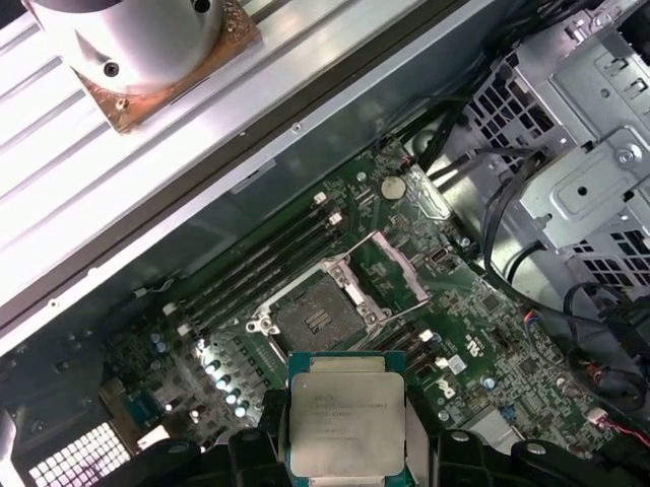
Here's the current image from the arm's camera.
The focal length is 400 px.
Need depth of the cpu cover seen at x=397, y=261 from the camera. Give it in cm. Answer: approx. 32.0 cm
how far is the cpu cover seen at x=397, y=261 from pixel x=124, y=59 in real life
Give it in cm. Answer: approx. 27.0 cm
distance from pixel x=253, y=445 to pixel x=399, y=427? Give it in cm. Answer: approx. 6.7 cm
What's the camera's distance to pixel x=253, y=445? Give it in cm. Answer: approx. 10.3 cm
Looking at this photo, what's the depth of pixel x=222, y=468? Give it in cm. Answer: approx. 10.2 cm
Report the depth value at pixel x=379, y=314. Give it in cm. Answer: approx. 31.5 cm
